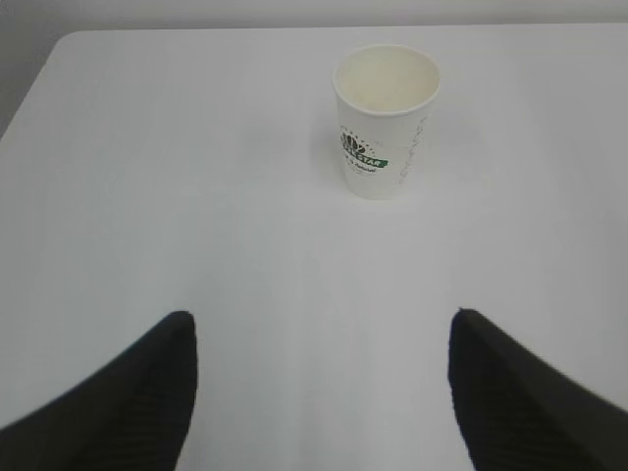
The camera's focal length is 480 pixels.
viewer distance to the desk near <197, 196>: 45 cm
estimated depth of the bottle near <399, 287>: bottle not visible
depth to the spot at <281, 47>: 60 cm
